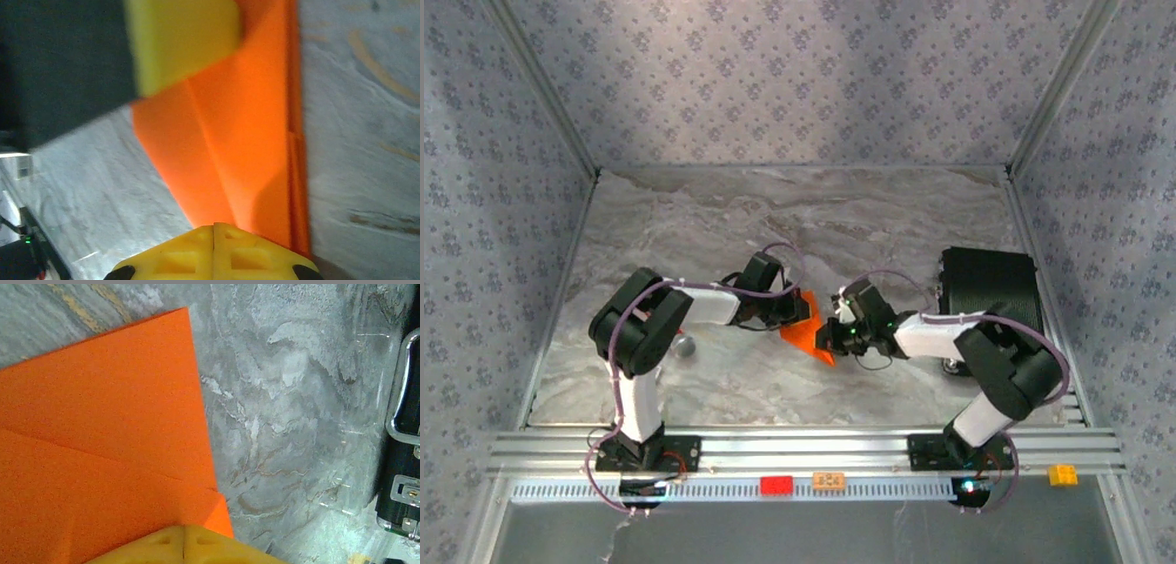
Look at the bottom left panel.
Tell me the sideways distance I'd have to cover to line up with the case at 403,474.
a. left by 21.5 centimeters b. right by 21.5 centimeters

b

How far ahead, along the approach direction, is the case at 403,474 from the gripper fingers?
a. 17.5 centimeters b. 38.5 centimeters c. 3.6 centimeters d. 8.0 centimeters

a

